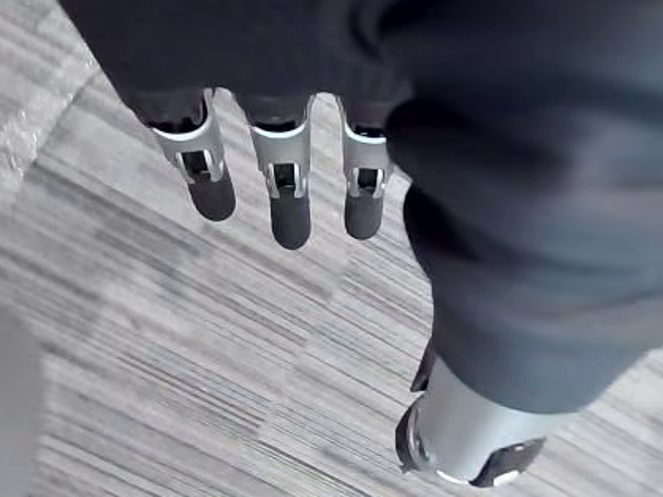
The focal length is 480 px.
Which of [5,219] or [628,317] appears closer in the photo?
[628,317]

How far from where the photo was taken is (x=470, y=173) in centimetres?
6.1

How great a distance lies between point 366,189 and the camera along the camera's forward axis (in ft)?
0.581

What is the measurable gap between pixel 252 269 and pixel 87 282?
177mm

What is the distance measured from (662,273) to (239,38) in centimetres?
7.0

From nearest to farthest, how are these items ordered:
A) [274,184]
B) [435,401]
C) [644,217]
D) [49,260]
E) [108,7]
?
[644,217], [108,7], [435,401], [274,184], [49,260]

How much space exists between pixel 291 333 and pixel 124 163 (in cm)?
27.6

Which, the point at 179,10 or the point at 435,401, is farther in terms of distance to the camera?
the point at 435,401

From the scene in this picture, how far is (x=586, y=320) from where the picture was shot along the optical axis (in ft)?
0.227

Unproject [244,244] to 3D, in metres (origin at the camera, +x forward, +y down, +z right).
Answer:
(0.582, -0.003, -0.104)

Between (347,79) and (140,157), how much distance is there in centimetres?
55.4

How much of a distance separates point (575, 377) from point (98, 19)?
0.319 feet

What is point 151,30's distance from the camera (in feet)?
0.261

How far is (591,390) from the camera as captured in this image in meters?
0.086

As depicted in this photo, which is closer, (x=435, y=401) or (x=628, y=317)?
(x=628, y=317)

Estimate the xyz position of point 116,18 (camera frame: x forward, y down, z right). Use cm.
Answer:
(7.8, -3.5, -3.3)

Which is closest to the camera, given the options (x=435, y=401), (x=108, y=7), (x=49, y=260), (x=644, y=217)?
(x=644, y=217)

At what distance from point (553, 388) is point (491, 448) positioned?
3.1 centimetres

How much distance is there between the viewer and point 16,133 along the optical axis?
0.558 meters

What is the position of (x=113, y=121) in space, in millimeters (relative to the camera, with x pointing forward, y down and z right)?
(588, -146, -255)

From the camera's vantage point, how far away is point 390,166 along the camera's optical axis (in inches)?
6.49

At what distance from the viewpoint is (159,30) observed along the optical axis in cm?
7.9

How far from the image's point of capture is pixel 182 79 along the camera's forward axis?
9.1 cm
